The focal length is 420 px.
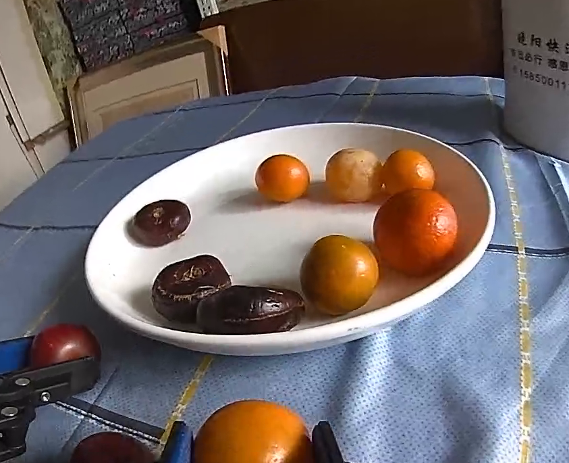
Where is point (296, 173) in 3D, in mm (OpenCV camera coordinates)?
(9, -41, 291)

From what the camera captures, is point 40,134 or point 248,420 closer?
point 248,420

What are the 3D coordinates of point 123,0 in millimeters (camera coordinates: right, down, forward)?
(-541, -875, 1266)

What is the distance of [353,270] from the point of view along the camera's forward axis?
0.598 ft

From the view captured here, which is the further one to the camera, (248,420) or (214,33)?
(214,33)

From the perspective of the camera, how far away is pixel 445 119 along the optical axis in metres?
0.427

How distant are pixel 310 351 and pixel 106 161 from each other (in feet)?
1.493

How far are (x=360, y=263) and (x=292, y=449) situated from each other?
0.099m

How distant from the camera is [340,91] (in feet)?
1.857

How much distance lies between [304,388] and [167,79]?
1.265 metres

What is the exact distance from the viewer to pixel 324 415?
6.40 inches

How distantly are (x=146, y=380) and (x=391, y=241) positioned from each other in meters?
0.144

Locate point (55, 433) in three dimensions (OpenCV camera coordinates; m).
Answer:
(-0.121, 0.101, 0.176)

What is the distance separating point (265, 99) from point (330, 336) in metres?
0.506

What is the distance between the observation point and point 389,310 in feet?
0.512

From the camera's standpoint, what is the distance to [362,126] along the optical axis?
343mm

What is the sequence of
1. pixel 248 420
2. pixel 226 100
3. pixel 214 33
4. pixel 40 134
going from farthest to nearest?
pixel 40 134 > pixel 214 33 > pixel 226 100 > pixel 248 420

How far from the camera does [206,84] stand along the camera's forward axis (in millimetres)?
1212

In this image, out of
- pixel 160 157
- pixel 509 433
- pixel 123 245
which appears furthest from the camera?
pixel 160 157

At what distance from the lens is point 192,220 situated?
31.7cm

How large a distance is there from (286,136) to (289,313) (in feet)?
0.751

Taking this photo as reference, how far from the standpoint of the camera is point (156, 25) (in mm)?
1295

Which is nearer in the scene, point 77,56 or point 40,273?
point 40,273
